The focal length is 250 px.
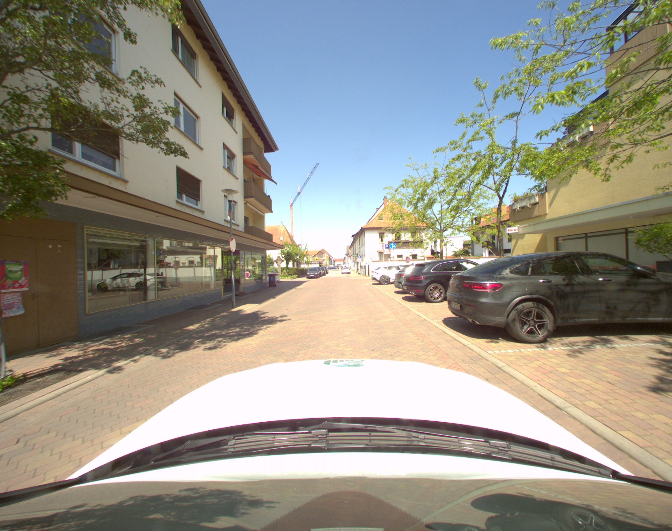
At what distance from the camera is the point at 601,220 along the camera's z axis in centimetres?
1181

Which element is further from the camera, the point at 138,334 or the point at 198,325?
the point at 198,325

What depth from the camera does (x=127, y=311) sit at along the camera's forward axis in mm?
7226

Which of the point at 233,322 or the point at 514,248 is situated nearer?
the point at 233,322

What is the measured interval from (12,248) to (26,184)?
2215mm

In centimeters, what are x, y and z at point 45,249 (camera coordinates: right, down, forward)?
(-614, -31, 524)

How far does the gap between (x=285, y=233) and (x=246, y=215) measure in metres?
52.9

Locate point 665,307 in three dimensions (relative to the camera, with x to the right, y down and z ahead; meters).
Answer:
(5.63, 0.74, 4.36)

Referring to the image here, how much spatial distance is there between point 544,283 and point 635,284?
61.6 inches

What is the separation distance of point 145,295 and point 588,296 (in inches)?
528

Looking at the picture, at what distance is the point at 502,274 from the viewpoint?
15.5ft

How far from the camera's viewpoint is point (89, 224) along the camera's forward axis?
20.5 feet

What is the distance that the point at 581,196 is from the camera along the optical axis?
547 inches

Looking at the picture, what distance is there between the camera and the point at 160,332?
6.33 metres

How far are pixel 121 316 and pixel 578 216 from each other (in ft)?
60.4

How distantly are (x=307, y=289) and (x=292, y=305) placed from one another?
7802mm

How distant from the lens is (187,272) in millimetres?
12980

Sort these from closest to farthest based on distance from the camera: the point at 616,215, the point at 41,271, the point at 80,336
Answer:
the point at 41,271, the point at 80,336, the point at 616,215

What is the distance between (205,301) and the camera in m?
11.3

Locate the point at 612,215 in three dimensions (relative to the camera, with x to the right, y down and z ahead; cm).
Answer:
(1120, -199, 1036)

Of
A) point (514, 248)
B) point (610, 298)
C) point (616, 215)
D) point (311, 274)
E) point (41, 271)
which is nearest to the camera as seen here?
point (610, 298)

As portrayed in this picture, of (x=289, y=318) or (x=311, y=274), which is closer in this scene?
(x=289, y=318)

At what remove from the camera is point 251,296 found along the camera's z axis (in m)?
13.8
